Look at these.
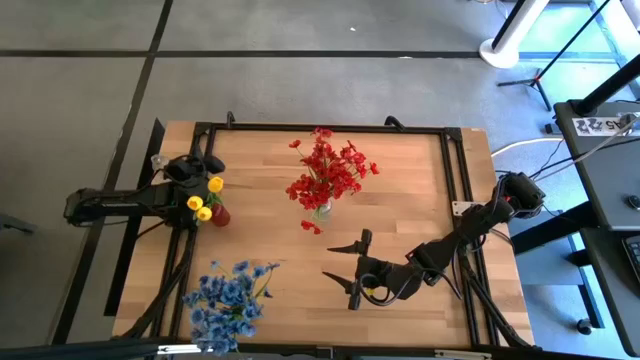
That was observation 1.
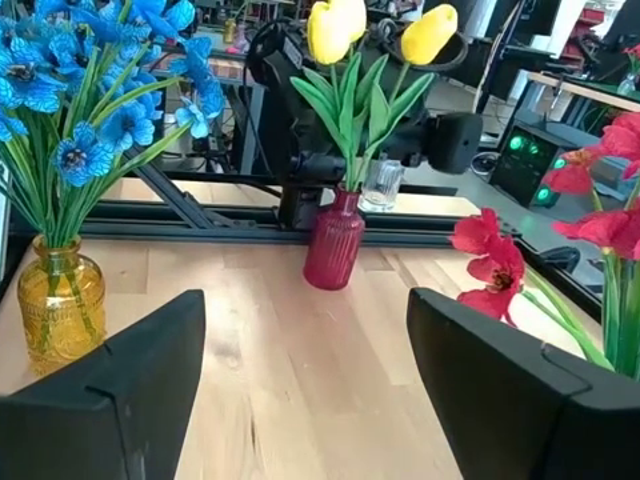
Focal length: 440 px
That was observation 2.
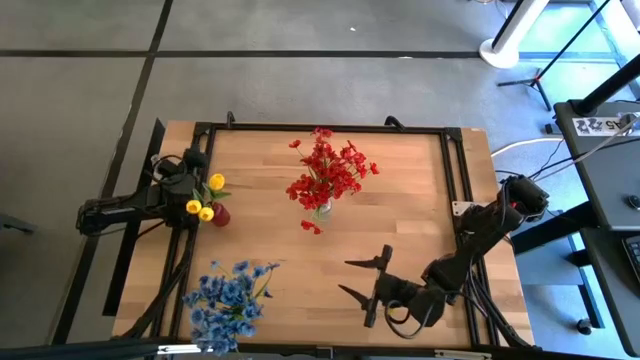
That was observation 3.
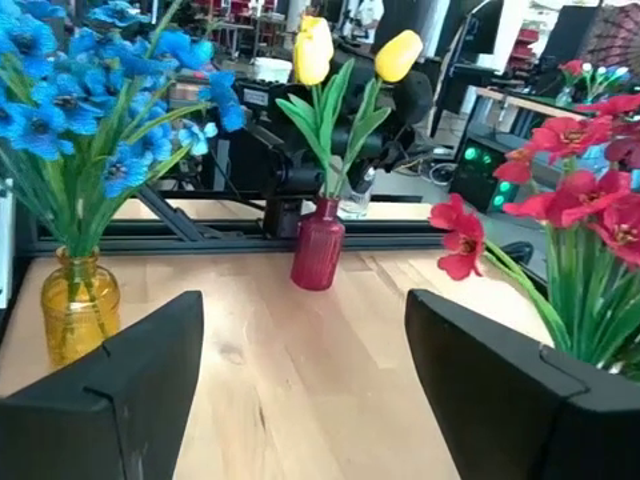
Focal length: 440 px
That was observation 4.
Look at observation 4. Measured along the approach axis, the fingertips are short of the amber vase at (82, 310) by 228 mm.
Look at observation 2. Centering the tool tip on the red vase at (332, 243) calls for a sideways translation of 73 mm to the right.
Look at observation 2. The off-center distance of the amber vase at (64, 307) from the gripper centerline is 165 mm to the left.
